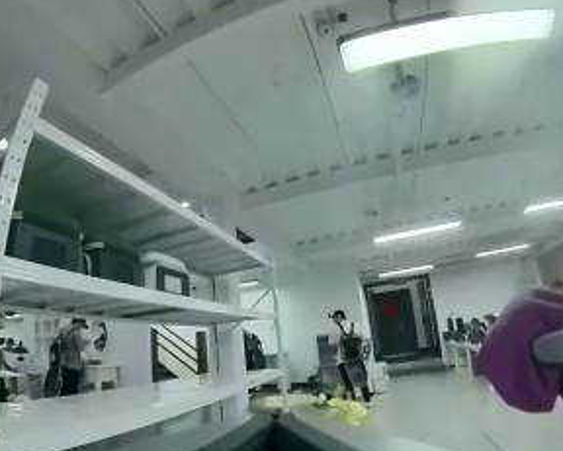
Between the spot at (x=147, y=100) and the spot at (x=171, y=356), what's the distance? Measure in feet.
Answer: Going straight from the spot at (x=147, y=100) to the spot at (x=171, y=356) covers 15.8 feet.
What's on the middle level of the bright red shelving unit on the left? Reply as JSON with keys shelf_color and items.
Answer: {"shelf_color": "white, not red", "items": "a few dark and light boxy objects"}
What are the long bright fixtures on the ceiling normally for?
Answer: Lighting the room
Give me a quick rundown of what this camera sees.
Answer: It's a large white indoor space with bright strip lights on the ceiling and a metal shelving unit on the left. A few people are standing in the background, near a dark doorway and some tables. A purple object pokes in at the right edge, and there's a crumpled yellowish pile near the bottom.
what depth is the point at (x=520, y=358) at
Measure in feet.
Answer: Measured from the camera, the point at (x=520, y=358) is 0.7 feet away.
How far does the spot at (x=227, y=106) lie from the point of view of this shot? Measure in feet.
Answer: The depth of the spot at (x=227, y=106) is 7.1 feet.
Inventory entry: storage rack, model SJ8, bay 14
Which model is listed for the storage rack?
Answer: SJ8
